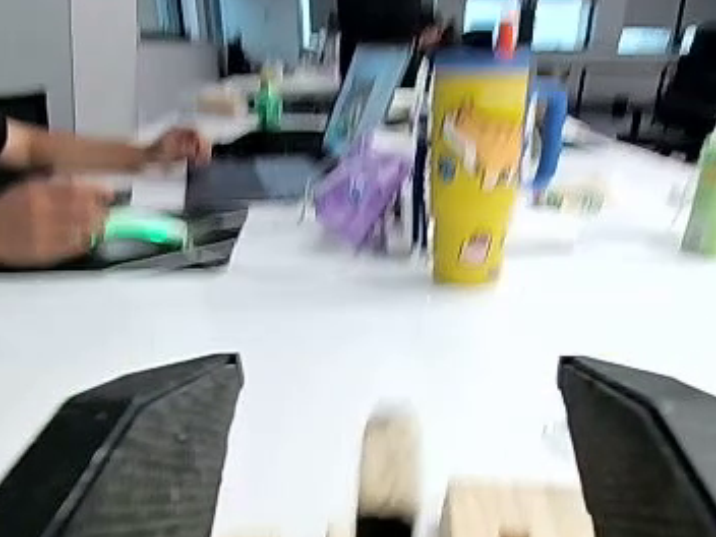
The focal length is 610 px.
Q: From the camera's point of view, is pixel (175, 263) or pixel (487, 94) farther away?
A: pixel (175, 263)
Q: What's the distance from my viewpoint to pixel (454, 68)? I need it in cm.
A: 53.4cm
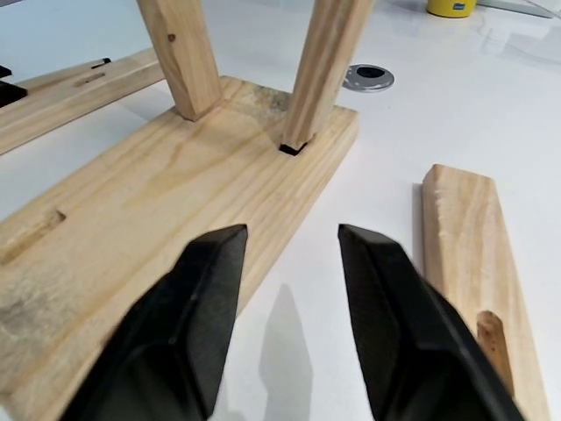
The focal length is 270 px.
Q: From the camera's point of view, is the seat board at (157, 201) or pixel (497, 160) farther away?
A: pixel (497, 160)
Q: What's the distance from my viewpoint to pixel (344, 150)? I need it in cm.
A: 20.0cm
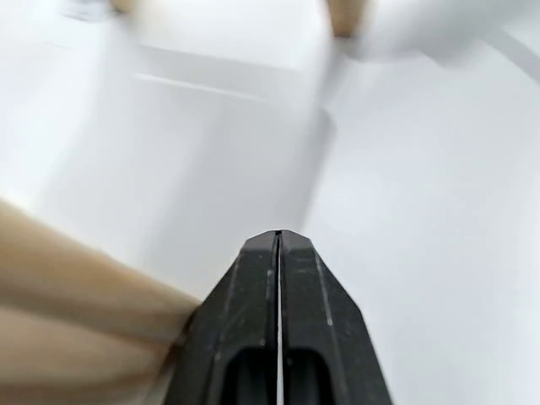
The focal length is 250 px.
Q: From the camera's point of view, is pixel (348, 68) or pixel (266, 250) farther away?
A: pixel (348, 68)
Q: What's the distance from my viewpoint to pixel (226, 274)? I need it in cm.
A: 6.6cm
